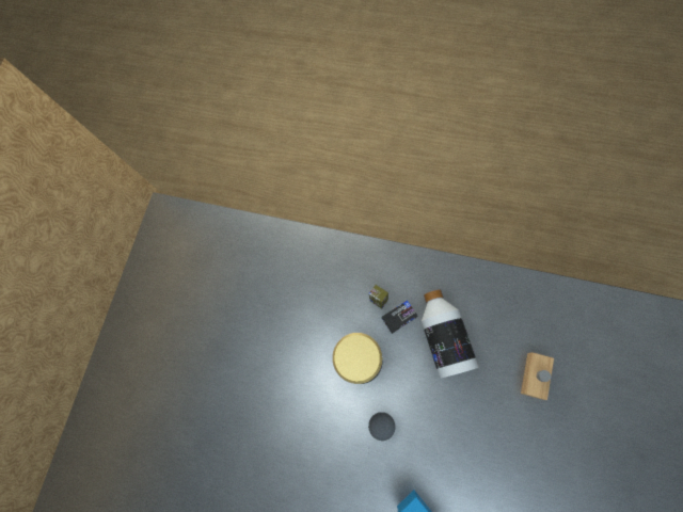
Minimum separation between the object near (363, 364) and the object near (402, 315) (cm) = 3.3
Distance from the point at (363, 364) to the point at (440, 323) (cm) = 14.3
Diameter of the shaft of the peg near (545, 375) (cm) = 1.7
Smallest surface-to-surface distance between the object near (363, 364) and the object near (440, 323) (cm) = 7.8
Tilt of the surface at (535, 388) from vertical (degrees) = 89
